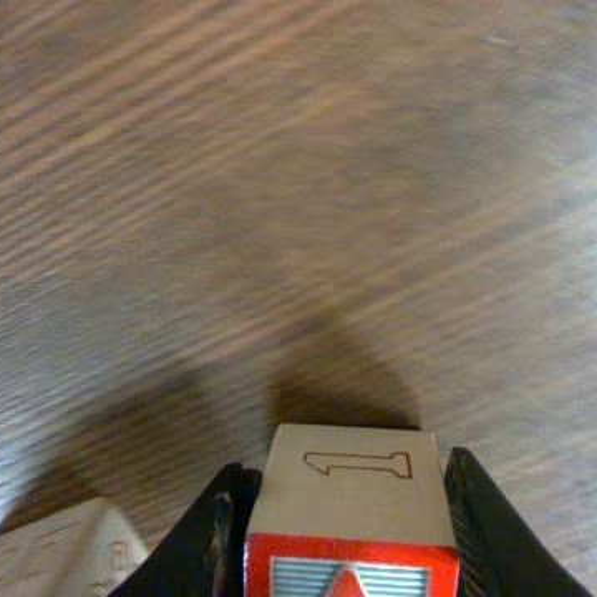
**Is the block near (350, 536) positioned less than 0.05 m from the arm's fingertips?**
Yes

